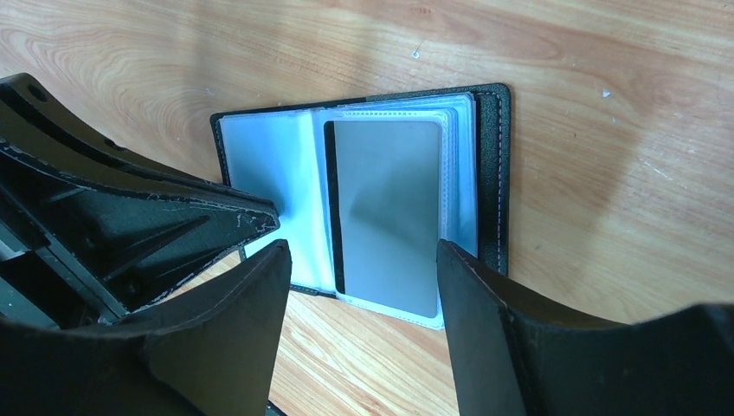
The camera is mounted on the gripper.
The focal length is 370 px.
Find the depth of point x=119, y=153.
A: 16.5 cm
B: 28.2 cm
A: 16.5 cm
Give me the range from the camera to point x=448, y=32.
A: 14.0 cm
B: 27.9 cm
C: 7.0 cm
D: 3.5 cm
A: 14.0 cm
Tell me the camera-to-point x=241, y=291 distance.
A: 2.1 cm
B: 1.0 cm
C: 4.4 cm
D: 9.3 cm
D: 9.3 cm
